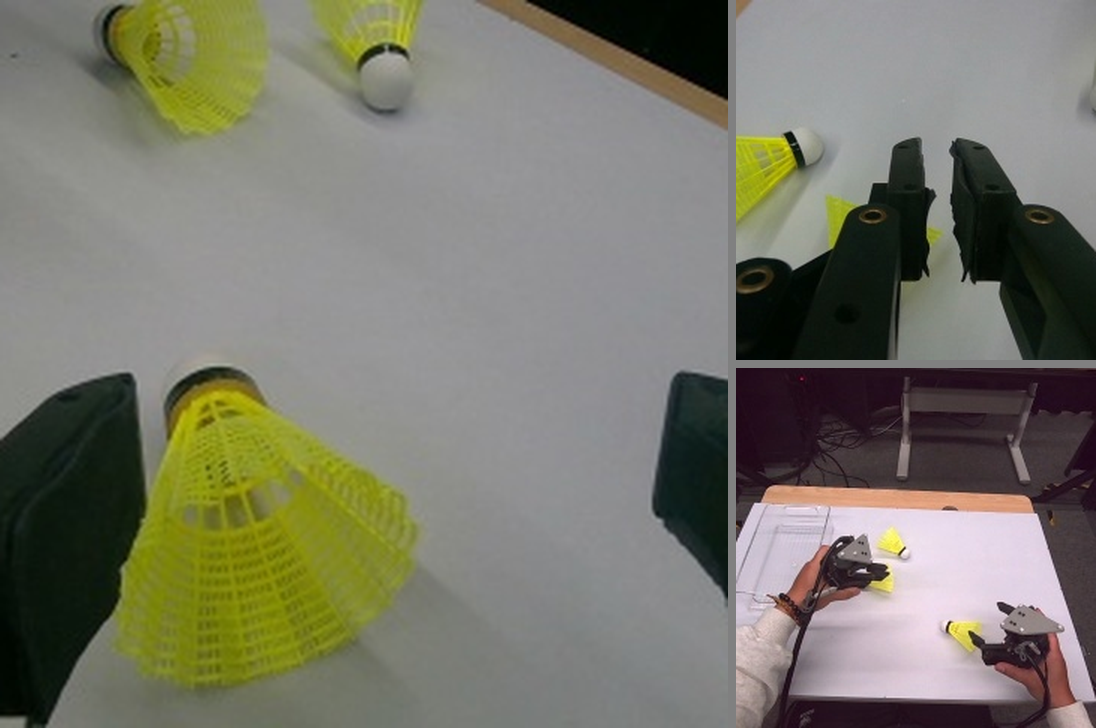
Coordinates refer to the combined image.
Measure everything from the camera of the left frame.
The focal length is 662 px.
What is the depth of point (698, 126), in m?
0.380
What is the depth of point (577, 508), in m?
0.199
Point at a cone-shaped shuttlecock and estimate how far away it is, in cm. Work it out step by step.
Position in the image: (259, 538)
Endpoints: (238, 684), (303, 432)
Size in the image = sqrt((303 - 238)**2 + (684 - 432)**2) = 260 px
Actual size ~ 6.2 cm
Distance from the camera = focal length * actual size / size in the image = 662 * 6.2 / 260 = 15.8 cm
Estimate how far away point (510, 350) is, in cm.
23.7
